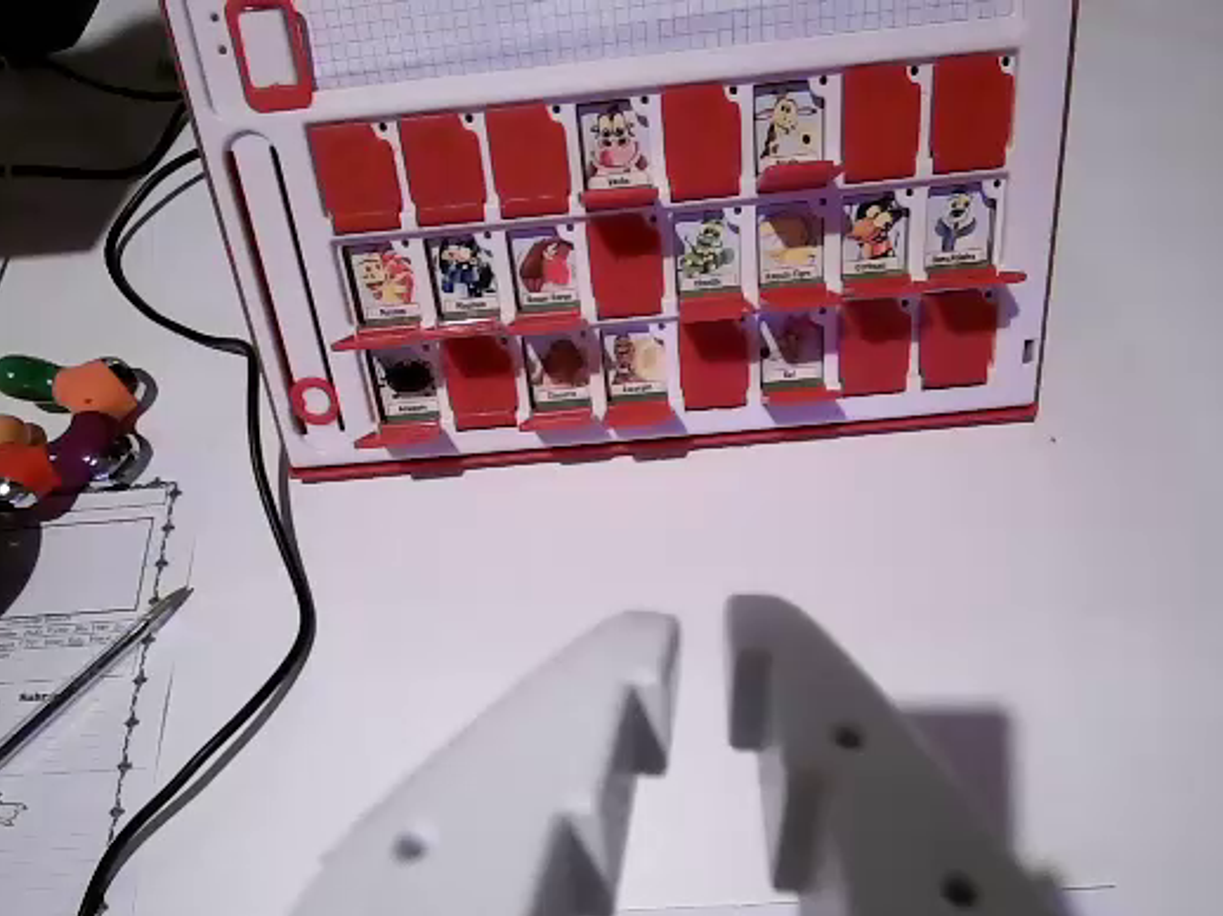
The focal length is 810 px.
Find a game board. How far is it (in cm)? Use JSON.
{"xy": [652, 237], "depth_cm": 30.6}
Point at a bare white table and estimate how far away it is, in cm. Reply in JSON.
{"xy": [1195, 617], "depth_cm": 29.9}
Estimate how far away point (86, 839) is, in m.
0.299
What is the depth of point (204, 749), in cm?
30.4
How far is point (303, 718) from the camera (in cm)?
31.0
